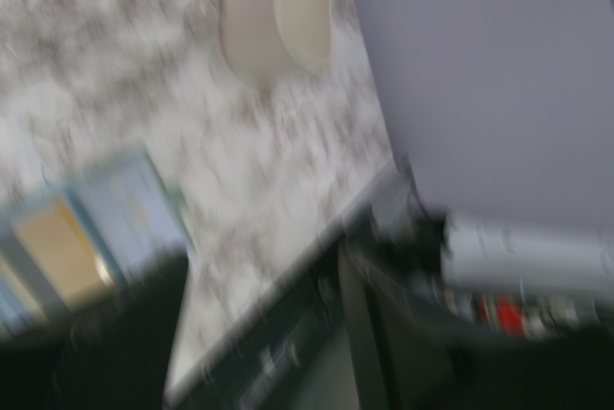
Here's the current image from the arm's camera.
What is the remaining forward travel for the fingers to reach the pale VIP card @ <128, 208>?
about 10.2 cm

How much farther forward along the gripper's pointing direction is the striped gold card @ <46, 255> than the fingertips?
about 5.5 cm

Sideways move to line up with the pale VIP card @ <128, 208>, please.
left: 11.2 cm

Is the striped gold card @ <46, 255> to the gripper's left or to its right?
left

